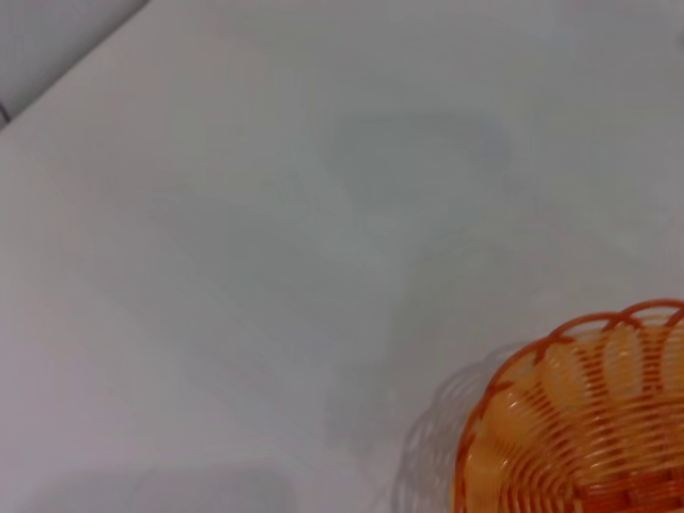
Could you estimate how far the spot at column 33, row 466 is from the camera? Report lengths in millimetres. 279
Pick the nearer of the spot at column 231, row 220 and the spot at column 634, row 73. spot at column 231, row 220
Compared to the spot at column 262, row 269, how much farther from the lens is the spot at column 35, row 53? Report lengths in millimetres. 50
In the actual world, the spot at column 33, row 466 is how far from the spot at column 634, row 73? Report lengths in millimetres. 396
